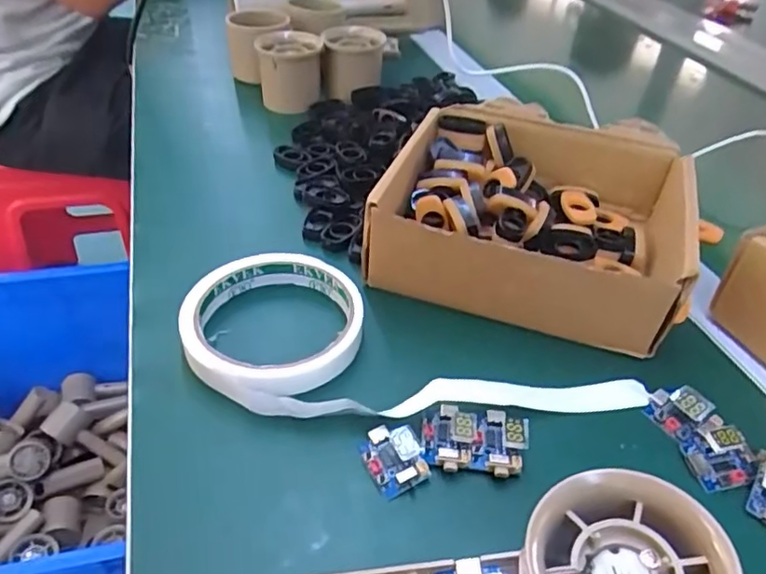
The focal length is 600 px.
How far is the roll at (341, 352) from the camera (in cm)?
31.2
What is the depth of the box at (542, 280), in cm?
36.1
